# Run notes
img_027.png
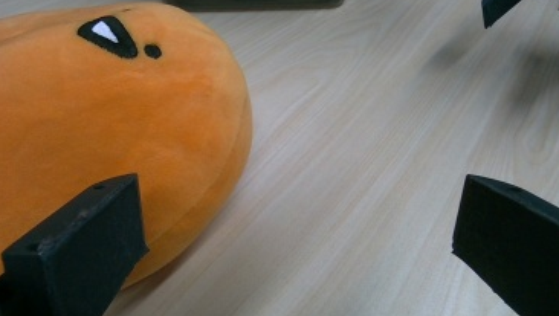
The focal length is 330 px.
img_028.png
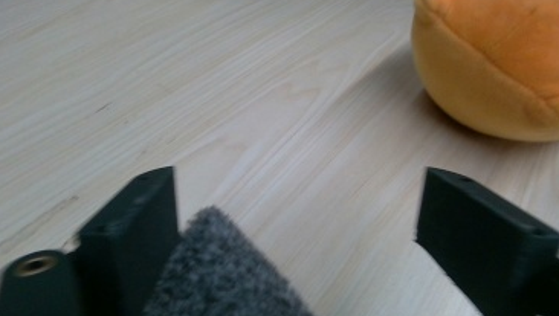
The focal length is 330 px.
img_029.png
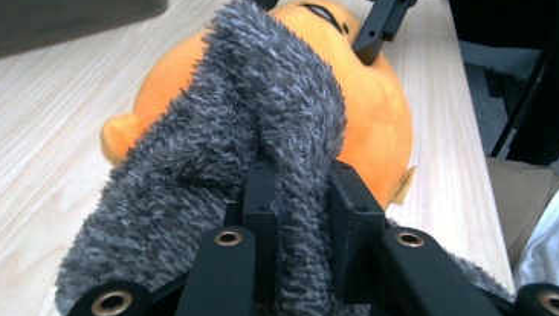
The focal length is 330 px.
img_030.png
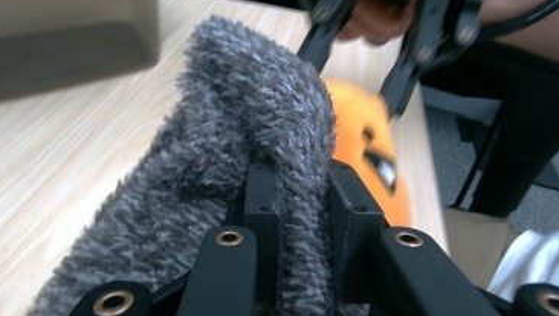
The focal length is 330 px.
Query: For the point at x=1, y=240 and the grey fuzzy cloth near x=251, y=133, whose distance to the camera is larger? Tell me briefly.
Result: It would be the point at x=1, y=240.
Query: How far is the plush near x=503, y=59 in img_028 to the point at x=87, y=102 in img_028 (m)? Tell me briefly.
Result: It comes to 0.274 m.
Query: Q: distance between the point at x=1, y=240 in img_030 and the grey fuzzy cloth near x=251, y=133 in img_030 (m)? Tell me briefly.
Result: The distance is about 0.204 m.
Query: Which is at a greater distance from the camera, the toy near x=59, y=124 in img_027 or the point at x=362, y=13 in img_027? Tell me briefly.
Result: The point at x=362, y=13 in img_027.
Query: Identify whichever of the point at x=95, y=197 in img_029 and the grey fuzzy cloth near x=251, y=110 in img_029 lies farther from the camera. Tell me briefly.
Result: It's the point at x=95, y=197 in img_029.
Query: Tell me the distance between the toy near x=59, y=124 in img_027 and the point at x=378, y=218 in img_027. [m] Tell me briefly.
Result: My estimate is 0.162 m.
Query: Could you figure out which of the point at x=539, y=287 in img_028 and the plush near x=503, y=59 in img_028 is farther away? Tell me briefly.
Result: The plush near x=503, y=59 in img_028 is the farther one.
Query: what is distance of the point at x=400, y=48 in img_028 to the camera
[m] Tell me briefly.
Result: The camera is 0.297 m from the point at x=400, y=48 in img_028.
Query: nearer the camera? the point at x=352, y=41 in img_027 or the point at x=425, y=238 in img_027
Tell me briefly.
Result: The point at x=425, y=238 in img_027 is nearer.
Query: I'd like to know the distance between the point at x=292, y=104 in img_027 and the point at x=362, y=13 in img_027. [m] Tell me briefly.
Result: About 0.174 m apart.
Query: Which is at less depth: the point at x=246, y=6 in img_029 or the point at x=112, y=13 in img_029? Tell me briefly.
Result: That would be the point at x=246, y=6 in img_029.
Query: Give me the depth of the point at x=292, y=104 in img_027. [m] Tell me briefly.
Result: Somewhere near 0.254 m.
